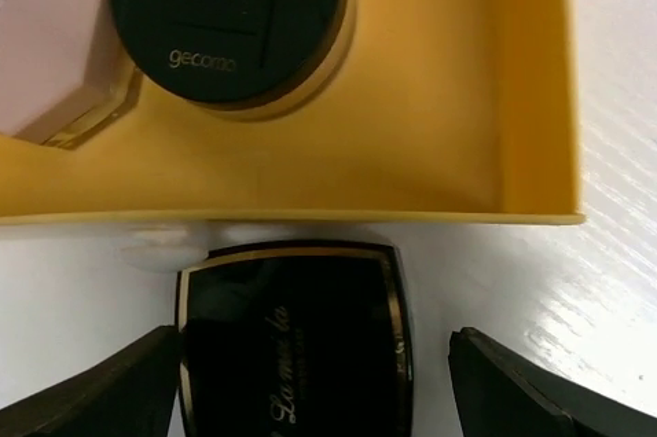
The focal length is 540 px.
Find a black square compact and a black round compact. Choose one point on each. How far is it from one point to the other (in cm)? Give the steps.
Black square compact: at (294, 359), depth ~ 14.6 cm
Black round compact: at (226, 8), depth ~ 13.5 cm
Difference in the image plane ~ 9.1 cm
Depth difference = 14.6 - 13.5 = 1.1 cm
Total distance = sqrt(difference in the image plane**2 + depth difference**2) = sqrt(9.1**2 + 1.1**2) = 9.2 cm
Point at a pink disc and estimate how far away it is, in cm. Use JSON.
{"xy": [0, 29], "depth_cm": 15.0}
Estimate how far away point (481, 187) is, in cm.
15.2
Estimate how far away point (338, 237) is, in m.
0.159
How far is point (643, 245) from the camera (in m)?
0.146
